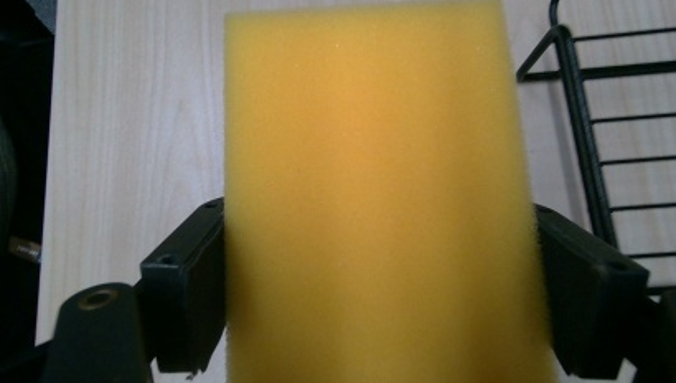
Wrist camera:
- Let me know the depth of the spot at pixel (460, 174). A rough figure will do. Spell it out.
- three inches
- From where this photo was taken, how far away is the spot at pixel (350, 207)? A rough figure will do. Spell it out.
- three inches
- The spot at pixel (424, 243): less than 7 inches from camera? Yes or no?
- yes
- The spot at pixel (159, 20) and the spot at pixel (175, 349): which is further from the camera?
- the spot at pixel (159, 20)
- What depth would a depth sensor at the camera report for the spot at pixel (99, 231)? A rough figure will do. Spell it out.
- seven inches
